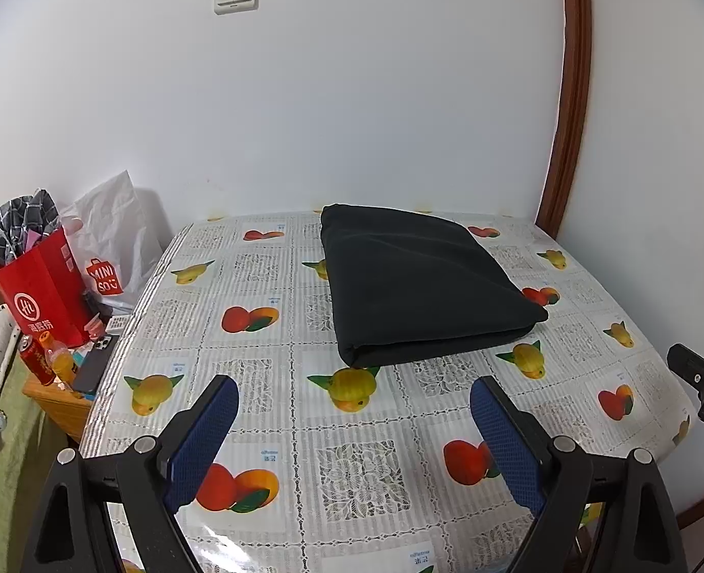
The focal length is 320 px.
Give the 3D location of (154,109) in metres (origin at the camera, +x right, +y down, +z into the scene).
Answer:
(-0.421, -0.377, 0.497)

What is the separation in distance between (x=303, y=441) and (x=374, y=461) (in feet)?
0.235

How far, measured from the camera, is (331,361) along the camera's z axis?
36.8 centimetres

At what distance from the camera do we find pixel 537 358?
1.234 feet

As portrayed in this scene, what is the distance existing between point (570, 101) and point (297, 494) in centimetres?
92.4

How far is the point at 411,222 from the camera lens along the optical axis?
0.539 meters

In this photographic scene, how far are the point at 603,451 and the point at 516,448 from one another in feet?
1.128

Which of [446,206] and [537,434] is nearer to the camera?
[537,434]

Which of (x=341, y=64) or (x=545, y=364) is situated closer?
(x=545, y=364)

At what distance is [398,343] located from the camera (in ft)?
1.172

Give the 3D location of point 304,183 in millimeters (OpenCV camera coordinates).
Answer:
(-105, -225, 661)

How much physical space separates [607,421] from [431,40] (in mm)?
736

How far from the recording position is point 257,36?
45.4cm

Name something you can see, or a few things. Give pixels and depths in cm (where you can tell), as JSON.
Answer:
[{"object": "phone", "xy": [91, 367], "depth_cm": 42.8}, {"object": "black garment", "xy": [421, 285], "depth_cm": 39.1}, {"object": "white bag", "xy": [109, 249], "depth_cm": 52.7}, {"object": "red paper bag", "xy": [43, 295]}, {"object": "table", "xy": [308, 449], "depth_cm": 27.6}]

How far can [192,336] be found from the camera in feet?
1.262

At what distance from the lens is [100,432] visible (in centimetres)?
24.8

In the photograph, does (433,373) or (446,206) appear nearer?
(433,373)

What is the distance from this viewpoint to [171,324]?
0.401 meters
